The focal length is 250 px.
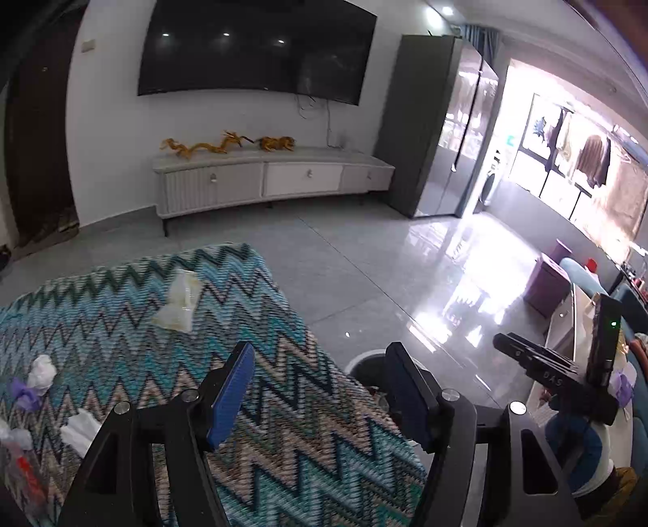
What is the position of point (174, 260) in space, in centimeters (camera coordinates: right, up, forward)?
(-24.2, 3.7, 36.5)

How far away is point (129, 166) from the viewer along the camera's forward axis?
40.29 inches

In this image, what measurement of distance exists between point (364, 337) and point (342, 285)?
0.301 m

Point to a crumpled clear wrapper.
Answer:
(180, 302)

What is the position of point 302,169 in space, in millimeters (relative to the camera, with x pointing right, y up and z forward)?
(-109, 722, 1477)

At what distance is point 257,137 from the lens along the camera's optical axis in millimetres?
1418

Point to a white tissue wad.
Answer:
(41,372)

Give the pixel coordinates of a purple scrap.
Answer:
(22, 391)

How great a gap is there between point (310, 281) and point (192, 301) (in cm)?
86.0

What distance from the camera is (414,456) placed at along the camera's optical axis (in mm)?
201

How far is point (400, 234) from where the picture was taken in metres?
1.722

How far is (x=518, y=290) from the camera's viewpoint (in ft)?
4.894

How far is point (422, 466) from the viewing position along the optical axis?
192 millimetres

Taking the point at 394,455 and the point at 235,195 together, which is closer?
the point at 394,455

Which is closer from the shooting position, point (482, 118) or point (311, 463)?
point (311, 463)

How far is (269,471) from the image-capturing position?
17.9 cm

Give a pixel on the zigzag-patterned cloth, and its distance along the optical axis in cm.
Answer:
(122, 308), 27.4 cm

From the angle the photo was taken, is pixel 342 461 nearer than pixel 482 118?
Yes

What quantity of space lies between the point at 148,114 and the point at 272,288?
4.583ft

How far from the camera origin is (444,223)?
85.33 inches

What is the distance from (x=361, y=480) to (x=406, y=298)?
106.5cm
